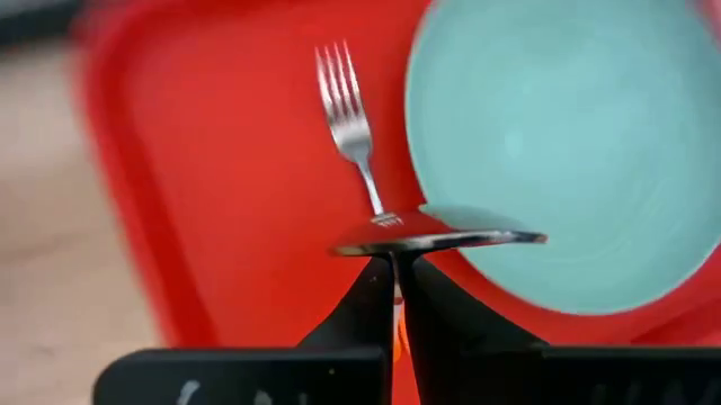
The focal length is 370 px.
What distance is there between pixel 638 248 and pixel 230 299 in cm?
28.2

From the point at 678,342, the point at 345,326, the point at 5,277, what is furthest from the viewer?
the point at 678,342

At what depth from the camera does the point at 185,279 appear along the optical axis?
226 mm

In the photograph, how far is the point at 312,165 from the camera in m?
0.245

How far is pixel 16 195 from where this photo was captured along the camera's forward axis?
8.60 inches

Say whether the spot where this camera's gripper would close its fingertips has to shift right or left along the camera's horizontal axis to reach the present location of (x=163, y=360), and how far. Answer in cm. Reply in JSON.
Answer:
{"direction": "left", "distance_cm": 2.9}

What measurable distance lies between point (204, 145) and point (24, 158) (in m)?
0.105

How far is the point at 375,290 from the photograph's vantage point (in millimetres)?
76

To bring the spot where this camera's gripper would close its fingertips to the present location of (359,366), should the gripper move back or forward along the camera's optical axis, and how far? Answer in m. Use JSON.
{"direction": "back", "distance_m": 0.075}

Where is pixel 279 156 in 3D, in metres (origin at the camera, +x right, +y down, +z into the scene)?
(-0.055, -0.033, 0.242)

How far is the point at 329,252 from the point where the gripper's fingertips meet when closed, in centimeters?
13.7

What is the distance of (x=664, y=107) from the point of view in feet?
0.895

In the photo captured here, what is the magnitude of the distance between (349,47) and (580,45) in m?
0.175

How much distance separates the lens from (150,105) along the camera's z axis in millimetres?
229

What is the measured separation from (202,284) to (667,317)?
0.336m

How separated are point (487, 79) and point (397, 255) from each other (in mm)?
214

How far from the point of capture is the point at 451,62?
10.00 inches

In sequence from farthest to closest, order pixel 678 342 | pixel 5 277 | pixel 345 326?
pixel 678 342, pixel 5 277, pixel 345 326

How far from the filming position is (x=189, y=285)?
22.7cm

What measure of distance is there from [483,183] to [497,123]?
47mm

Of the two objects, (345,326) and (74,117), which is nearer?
(345,326)

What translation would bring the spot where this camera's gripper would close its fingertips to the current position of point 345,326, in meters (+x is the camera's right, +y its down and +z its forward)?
(-0.013, 0.001, -0.048)

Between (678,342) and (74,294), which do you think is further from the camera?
(678,342)

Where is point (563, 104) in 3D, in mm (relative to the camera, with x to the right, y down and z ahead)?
(151, -77, 273)

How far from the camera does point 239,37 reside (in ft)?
0.798

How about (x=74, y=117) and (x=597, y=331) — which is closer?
(x=74, y=117)

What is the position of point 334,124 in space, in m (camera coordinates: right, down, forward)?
(-0.020, -0.056, 0.248)
